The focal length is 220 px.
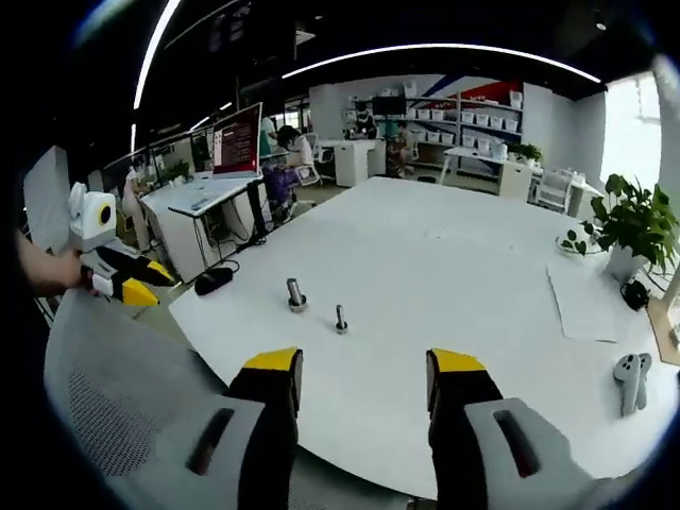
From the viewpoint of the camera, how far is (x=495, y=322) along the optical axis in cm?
33.1

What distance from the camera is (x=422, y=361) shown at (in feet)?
0.956

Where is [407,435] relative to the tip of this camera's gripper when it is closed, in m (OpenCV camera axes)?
(0.056, 0.173, 0.070)

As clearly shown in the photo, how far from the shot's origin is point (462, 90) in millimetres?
2839

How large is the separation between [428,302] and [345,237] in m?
0.313

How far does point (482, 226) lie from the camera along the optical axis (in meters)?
0.648

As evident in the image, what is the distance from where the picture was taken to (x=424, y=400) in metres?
0.238

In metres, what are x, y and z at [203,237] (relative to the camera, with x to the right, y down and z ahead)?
(-1.223, -0.106, 1.521)

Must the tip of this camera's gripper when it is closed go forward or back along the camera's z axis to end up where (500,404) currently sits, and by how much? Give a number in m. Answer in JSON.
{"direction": "back", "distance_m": 0.080}

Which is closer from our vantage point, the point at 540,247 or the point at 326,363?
the point at 326,363

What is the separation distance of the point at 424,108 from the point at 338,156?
1953 millimetres

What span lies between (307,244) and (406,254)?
0.266 meters

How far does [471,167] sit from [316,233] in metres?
3.715

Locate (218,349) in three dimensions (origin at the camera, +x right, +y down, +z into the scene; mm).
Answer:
(-239, 176, 314)

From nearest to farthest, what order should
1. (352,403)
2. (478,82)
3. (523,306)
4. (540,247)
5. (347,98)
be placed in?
1. (352,403)
2. (523,306)
3. (540,247)
4. (478,82)
5. (347,98)

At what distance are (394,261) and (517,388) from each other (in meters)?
0.380

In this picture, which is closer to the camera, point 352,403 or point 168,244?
point 352,403

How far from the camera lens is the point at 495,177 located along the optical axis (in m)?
3.189

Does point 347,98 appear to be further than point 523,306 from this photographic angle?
Yes

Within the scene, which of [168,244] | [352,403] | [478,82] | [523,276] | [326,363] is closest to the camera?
[352,403]

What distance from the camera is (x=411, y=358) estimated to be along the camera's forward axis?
0.979 ft

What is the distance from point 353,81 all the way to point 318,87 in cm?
77.7

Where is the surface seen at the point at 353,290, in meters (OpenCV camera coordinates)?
(0.001, 0.081, 0.440)

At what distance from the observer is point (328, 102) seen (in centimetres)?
383.3

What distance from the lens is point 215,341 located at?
32.8 centimetres

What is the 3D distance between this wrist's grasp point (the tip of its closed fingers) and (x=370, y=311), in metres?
0.268

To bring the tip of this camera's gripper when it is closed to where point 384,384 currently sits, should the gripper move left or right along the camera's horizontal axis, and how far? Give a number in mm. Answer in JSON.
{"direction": "right", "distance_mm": 32}
